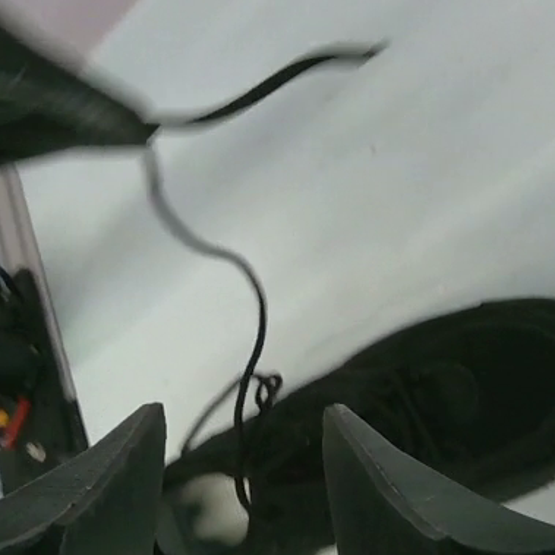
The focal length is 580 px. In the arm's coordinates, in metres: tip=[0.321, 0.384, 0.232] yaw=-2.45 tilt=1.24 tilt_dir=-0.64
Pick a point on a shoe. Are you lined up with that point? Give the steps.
Shoe: at (498, 393)
Spot straight below the gripper: (467, 464)
Offset right in the picture ≈ 0.035 m
Offset up in the picture ≈ 0.025 m
Picture right, in the arm's axes = (cos(yaw), sin(yaw)) = (cos(-2.45), sin(-2.45)) = (-0.770, -0.638)
Picture up, in the arm's axes = (-sin(yaw), cos(yaw)) = (0.638, -0.770)
Move = offset right × picture right + offset up × picture up = 0.035 × (-0.770, -0.638) + 0.025 × (0.638, -0.770) = (-0.011, -0.042) m
Target = tip + move = (0.321, 0.384) + (-0.011, -0.042) = (0.310, 0.342) m
Length of the move = √((-0.011)² + (-0.042)²) = 0.043 m
Lined up (within 0.02 m)? 0.043 ≥ 0.02, so no
